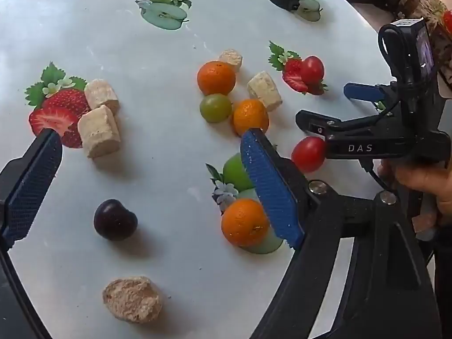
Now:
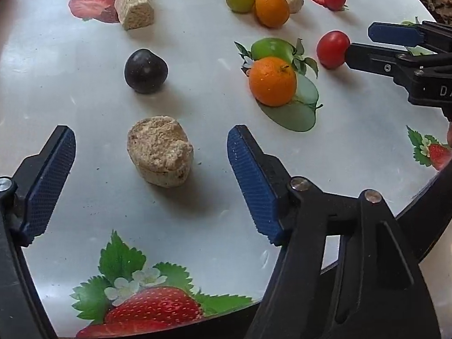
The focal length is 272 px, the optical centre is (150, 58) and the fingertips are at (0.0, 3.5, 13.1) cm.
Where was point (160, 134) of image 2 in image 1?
[132, 293]
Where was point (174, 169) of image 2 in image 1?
[146, 320]
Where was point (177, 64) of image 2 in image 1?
[146, 200]
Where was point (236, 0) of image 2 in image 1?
[211, 112]
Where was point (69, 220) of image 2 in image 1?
out of view
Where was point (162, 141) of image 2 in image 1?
[134, 299]
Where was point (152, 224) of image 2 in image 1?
out of view
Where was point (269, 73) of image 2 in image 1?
[243, 215]
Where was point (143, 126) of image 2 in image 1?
[116, 286]
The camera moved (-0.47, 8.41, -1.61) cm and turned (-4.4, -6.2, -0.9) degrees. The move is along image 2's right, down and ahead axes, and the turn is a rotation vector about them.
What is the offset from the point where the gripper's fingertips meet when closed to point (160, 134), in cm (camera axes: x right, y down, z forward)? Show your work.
Match in image 1: (132, 293)
Lens distortion: too large to triangulate
Depth ≈ 13.5 cm
Right of the camera = (x − centre x) × depth / focal length = (160 − 150) × 13.5 / 272 = 0.5 cm
Down from the camera = (y − centre y) × depth / focal length = (134 − 58) × 13.5 / 272 = 3.8 cm
From the fingertips = (right, down, depth) − fingertips = (0.5, 3.8, 13.5) − (0.0, 3.5, 13.1) = (0.5, 0.3, 0.4) cm
Between the fingers? yes
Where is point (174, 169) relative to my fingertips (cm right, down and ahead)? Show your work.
Match in image 1: (146, 320)
Lens distortion: too large to triangulate
Depth ≈ 12.4 cm
Right of the camera ≈ 1.2 cm
Down from the camera ≈ 5.4 cm
From the fingertips = (right, down, depth) − fingertips = (1.2, 5.4, 12.4) − (0.0, 3.5, 13.1) = (1.2, 1.9, -0.7) cm
Between the fingers? maybe
